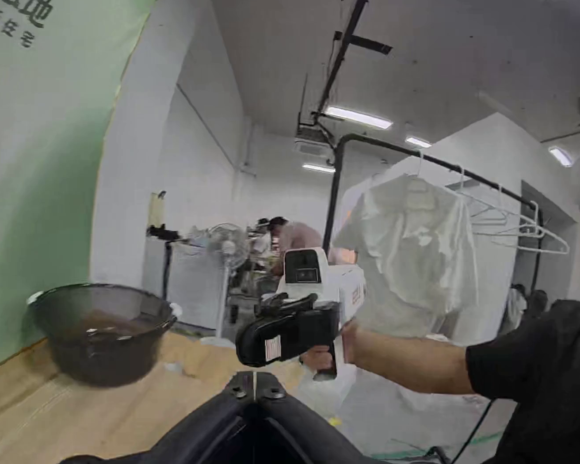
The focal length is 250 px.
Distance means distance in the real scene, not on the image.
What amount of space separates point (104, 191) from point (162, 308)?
1.226 m

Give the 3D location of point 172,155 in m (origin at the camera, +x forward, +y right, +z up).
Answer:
(3.612, -1.826, 1.265)

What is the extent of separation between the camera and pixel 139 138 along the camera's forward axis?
163.5 centimetres

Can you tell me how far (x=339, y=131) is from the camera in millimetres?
7003

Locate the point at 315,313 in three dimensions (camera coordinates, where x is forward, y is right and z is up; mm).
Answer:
(221, 24, -74)

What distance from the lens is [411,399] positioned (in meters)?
1.572

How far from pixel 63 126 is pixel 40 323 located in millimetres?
524

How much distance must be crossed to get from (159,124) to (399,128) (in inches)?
274.25

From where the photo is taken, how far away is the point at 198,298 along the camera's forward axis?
7.680 ft

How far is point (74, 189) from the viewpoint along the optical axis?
0.563 m

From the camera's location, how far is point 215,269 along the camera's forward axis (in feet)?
7.423

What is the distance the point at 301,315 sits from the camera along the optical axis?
0.216m

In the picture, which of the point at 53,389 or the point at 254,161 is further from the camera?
the point at 254,161

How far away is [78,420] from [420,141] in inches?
334.44

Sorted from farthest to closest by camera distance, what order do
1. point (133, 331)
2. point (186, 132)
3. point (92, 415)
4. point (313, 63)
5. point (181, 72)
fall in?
point (313, 63), point (186, 132), point (181, 72), point (133, 331), point (92, 415)

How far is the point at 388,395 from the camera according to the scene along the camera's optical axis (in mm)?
1613

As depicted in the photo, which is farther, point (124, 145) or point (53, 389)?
point (124, 145)

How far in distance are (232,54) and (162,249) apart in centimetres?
532.6

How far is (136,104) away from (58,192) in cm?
137.5

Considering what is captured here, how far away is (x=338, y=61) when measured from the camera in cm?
310.6

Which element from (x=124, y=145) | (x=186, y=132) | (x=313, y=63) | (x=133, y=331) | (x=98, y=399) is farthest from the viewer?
(x=313, y=63)

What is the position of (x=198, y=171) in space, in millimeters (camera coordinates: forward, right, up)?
(4932, -1861, 1297)

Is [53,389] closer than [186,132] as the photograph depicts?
Yes
